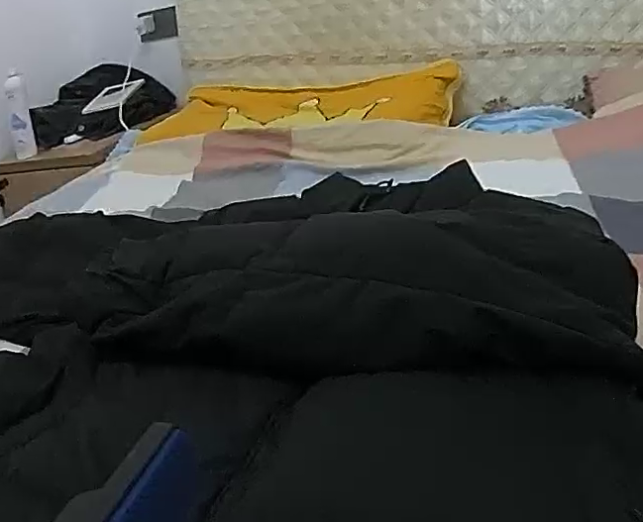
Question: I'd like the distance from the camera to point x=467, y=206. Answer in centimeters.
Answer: Looks like 63.2 centimeters.

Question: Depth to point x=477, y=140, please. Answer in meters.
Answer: Its depth is about 0.978 meters.

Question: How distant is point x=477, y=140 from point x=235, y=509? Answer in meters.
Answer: Close to 0.816 meters.

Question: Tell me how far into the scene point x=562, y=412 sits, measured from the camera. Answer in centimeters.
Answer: The camera is 34.2 centimeters from point x=562, y=412.

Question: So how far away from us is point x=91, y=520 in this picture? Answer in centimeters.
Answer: The depth is 8.9 centimeters.

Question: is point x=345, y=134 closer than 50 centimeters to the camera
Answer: no

